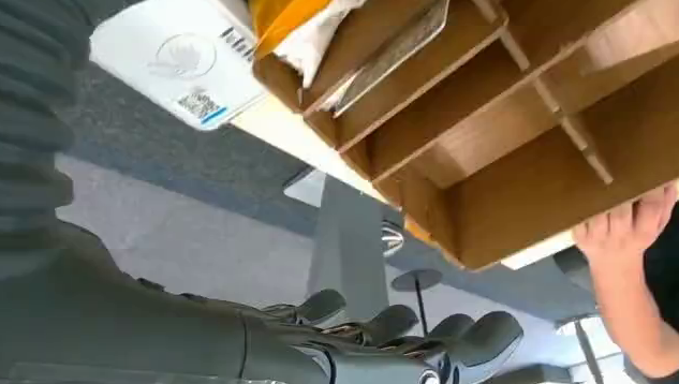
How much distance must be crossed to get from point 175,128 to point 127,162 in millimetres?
217

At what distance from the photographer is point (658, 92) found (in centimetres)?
22.0

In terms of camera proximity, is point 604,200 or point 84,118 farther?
point 84,118

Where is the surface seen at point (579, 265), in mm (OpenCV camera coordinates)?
(474, 145, 868)

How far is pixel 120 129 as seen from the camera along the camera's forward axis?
1324 mm

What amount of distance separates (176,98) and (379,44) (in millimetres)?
138

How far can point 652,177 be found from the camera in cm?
20.9

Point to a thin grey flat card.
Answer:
(398, 48)

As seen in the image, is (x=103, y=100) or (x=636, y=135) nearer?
(x=636, y=135)

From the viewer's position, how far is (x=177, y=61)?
262 mm

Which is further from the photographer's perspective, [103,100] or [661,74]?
[103,100]

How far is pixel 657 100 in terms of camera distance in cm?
22.0

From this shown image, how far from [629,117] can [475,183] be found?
0.094 metres

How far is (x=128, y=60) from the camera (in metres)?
0.259

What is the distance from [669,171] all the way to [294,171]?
1.413 metres

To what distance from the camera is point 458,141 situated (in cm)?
27.3

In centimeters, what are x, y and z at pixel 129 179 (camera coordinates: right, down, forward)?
(-64.9, -3.6, 150.7)

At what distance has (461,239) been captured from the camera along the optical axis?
28.6 cm
